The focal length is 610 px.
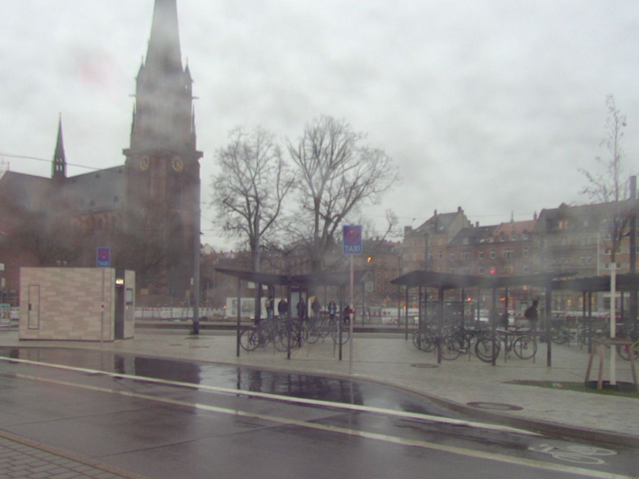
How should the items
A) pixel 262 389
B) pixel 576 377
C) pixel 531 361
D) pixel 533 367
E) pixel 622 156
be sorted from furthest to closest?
1. pixel 262 389
2. pixel 531 361
3. pixel 533 367
4. pixel 576 377
5. pixel 622 156

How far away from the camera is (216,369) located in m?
14.0

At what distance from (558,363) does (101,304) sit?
52.1 feet

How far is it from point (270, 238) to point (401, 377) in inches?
1861

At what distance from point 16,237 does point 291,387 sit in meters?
58.7

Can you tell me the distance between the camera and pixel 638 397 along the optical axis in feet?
36.3

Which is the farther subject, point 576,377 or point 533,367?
point 533,367

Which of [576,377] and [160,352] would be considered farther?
[160,352]

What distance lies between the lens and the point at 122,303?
948 inches

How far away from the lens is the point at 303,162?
6222cm

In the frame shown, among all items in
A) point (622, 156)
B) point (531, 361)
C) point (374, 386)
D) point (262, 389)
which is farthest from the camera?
point (262, 389)

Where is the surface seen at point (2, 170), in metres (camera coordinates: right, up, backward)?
(-35.29, 7.44, -66.14)

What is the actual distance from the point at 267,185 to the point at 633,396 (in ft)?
205

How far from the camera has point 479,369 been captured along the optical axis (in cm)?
1619

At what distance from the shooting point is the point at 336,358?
60.2 feet

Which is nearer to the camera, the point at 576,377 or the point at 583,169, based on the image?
the point at 583,169

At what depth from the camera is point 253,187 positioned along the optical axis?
69.6 m

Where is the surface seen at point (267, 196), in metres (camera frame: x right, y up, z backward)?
(-5.89, 4.63, -68.84)

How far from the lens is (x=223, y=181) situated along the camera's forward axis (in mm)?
67464

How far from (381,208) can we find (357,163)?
5109 centimetres

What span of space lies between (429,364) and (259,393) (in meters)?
6.76

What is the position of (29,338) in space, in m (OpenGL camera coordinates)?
(-11.18, -3.69, -22.50)

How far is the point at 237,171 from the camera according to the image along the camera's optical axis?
65.7 meters
